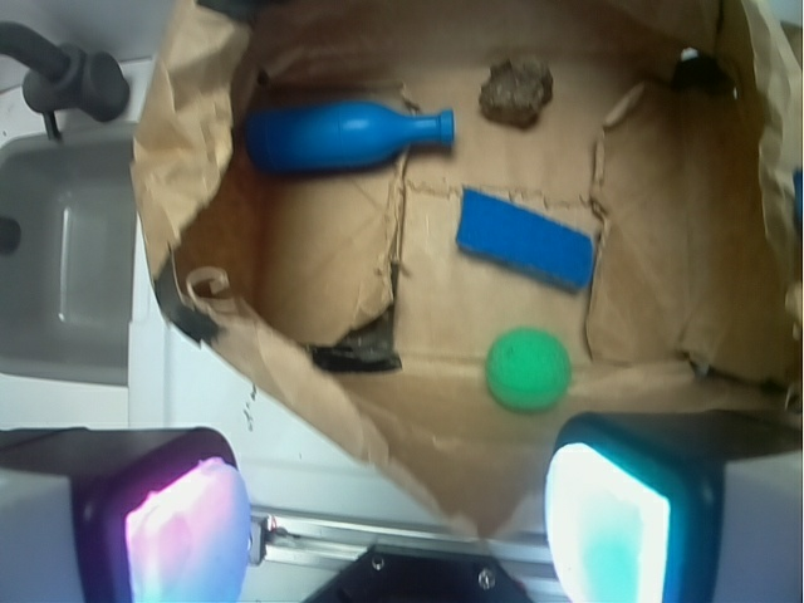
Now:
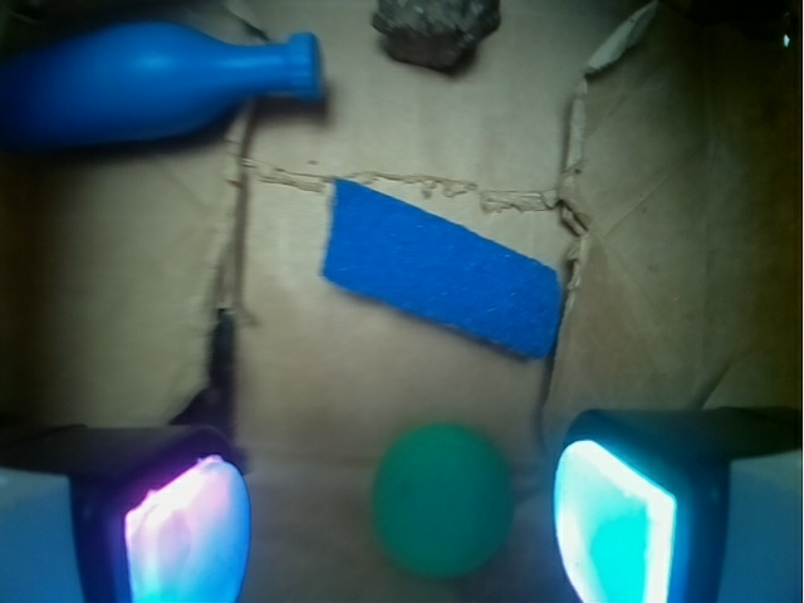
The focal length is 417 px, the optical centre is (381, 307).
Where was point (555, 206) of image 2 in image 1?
[589, 203]
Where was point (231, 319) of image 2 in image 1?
[397, 271]
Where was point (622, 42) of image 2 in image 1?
[625, 108]
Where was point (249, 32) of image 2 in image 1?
[407, 106]
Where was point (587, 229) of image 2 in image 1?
[608, 216]
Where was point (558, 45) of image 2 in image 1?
[588, 110]
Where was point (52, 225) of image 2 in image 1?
[281, 217]
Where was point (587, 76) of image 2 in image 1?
[604, 128]
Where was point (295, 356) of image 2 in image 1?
[432, 293]
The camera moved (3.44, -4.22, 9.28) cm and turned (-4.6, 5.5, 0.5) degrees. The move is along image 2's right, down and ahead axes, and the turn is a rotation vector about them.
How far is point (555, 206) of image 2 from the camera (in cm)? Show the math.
Same point in image 1: (589, 203)
Lens distortion: small
Corrected for the turn = (589, 203) rotated by (4.6, -5.5, -0.5) degrees = (544, 170)
Shift in y = 170 − 206 = -36 px
Pixels from centre = 170 − 307 = -137 px
Depth = (focal length × move down − pixels from centre × move ahead) / shift = (417 × (-4.22) − (-137) × 9.28) / (-36) = (-1759.74 − (-1271.36)) / (-36) = -488.38 / (-36) = 13.6 cm
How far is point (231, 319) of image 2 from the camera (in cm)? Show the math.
Same point in image 1: (397, 271)
Lens distortion: small
Corrected for the turn = (397, 271) rotated by (4.6, -5.5, -0.5) degrees = (356, 237)
Shift in x = 356 − 231 = 125 px
Pixels from centre = 356 − 381 = -25 px
Depth = (focal length × move right − pixels from centre × move ahead) / shift = (417 × 3.44 − (-25) × 9.28) / 125 = (1434.48 − (-232)) / 125 = 1666.48 / 125 = 13.3 cm
